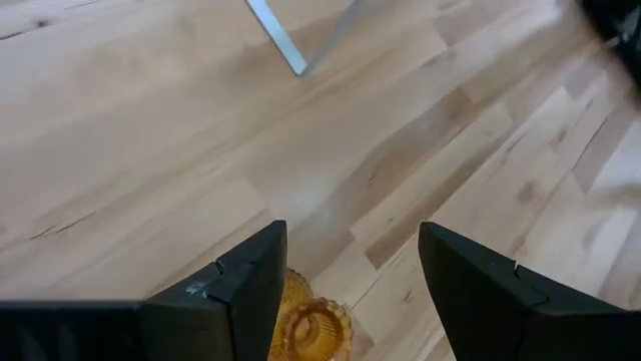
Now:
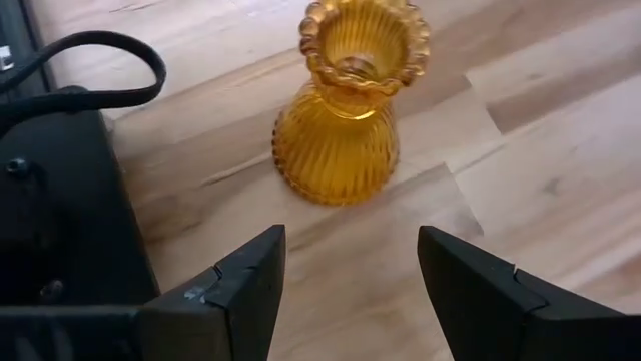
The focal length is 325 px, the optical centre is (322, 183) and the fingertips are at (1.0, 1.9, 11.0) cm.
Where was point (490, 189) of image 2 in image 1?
[374, 311]
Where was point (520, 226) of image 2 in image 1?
[392, 331]
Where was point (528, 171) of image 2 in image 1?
[393, 291]
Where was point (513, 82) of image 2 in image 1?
[380, 226]
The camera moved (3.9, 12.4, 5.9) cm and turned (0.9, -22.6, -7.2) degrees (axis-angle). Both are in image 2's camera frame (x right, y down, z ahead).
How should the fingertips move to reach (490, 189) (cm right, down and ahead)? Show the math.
Same point in image 1: (374, 311)
Lens distortion: small
With the camera's turn undone = (374, 311) rotated by (-0.9, 22.6, 7.2) degrees = (502, 352)
Parallax in y = 352 - 189 = 163 px
Pixels from centre = 352 - 183 = 169 px
Depth = (focal length * move down - pixels from centre * move ahead) / parallax = (325 * 12.4 - 169 * 5.9) / 163 = (4030 - 997.1) / 163 = 3032.9 / 163 = 18.6 cm
Right of the camera = (x - centre x) * depth / focal length = (490 - 322) * 18.6 / 325 = 9.6 cm
Down from the camera = (y - centre y) * depth / focal length = (189 - 183) * 18.6 / 325 = 0.3 cm
From the fingertips = (right, down, depth) - fingertips = (9.6, 0.3, 18.6) - (1.0, 1.9, 11.0) = (8.6, -1.6, 7.6) cm
Would closing now pinch that exact spot? no
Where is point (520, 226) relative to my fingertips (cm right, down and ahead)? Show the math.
Same point in image 1: (392, 331)
Lens distortion: small
With the camera's turn undone = (392, 331) rotated by (-0.9, 22.6, 7.2) degrees = (523, 382)
Parallax in y = 382 - 226 = 156 px
Pixels from centre = 382 - 183 = 199 px
Depth = (focal length * move down - pixels from centre * move ahead) / parallax = (325 * 12.4 - 199 * 5.9) / 156 = (4030 - 1174.1) / 156 = 2855.9 / 156 = 18.3 cm
Right of the camera = (x - centre x) * depth / focal length = (520 - 322) * 18.3 / 325 = 11.1 cm
Down from the camera = (y - centre y) * depth / focal length = (226 - 183) * 18.3 / 325 = 2.4 cm
From the fingertips = (right, down, depth) - fingertips = (11.1, 2.4, 18.3) - (1.0, 1.9, 11.0) = (10.1, 0.5, 7.3) cm
Would closing now pinch that exact spot? no
